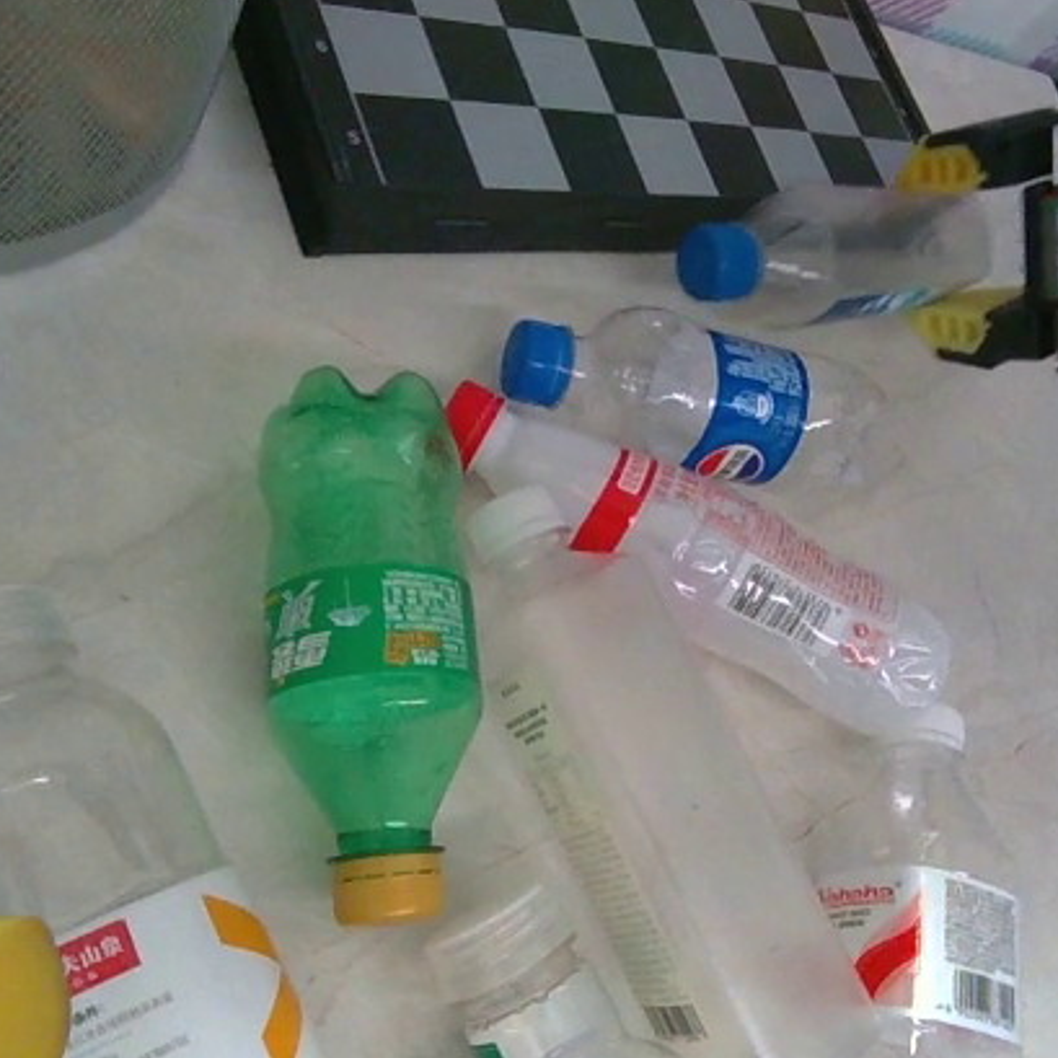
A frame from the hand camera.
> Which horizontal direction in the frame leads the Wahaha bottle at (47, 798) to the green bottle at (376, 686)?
right
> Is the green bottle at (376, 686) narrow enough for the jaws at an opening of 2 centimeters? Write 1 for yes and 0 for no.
0
